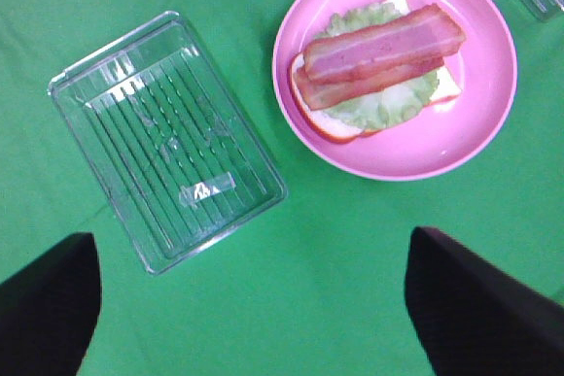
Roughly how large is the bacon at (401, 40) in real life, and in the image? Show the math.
Real size ≈ 13.4 cm
Opposite edges: (305, 68), (456, 25)
Size in the image = √((456 − 305)² + (68 − 25)²) = 157 px
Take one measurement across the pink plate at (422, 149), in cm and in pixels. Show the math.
Real size ≈ 20.8 cm
Opposite edges: (273, 67), (516, 67)
Size in the image = 516 − 273 = 243 px
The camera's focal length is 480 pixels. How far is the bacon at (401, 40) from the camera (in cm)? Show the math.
Distance from the camera = focal length × real size / size in the image = 480 × 13.4 / 157 = 41.0 cm
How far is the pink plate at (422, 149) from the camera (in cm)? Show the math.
Distance from the camera = focal length × real size / size in the image = 480 × 20.8 / 243 = 41.1 cm
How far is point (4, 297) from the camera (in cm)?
8.6
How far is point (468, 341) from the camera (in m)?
0.093
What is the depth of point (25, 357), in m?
0.084
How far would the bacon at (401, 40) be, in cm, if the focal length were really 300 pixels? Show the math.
Distance from the camera = focal length × real size / size in the image = 300 × 13.4 / 157 = 25.6 cm
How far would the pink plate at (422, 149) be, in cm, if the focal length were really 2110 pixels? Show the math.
Distance from the camera = focal length × real size / size in the image = 2110 × 20.8 / 243 = 180.6 cm
